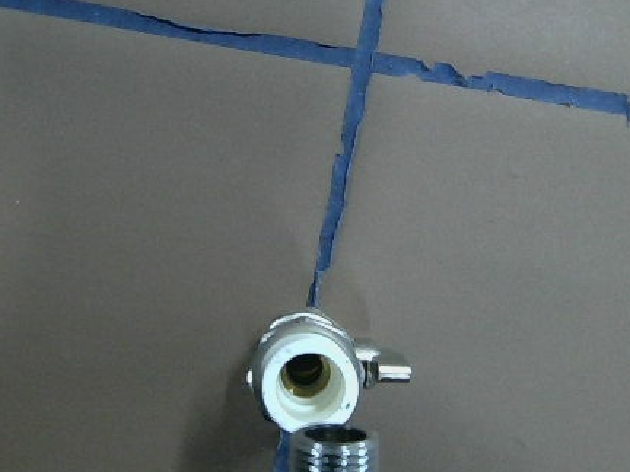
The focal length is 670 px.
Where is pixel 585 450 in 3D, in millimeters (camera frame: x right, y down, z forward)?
(126, 101, 325)

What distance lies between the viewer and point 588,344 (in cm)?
32.6

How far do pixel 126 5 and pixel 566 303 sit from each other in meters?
0.259

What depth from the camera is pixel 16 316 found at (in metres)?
0.327

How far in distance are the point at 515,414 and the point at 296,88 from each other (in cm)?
18.8

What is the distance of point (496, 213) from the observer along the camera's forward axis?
328 mm

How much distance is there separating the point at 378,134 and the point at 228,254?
93mm

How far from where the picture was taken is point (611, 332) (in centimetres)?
32.6

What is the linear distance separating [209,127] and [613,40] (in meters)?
0.199

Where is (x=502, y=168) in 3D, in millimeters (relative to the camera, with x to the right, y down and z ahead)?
(90, -33, 328)

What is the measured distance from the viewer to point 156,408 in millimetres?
326

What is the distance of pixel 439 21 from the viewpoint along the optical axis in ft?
1.081

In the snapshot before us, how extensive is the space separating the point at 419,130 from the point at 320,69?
0.186 ft

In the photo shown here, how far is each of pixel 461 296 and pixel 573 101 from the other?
108 millimetres

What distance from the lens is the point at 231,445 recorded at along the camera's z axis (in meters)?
0.325

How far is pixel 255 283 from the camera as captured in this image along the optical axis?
12.88 inches

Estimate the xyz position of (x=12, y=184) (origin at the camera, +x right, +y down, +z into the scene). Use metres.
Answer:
(-0.151, -0.026, 0.328)

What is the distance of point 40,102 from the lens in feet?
1.080
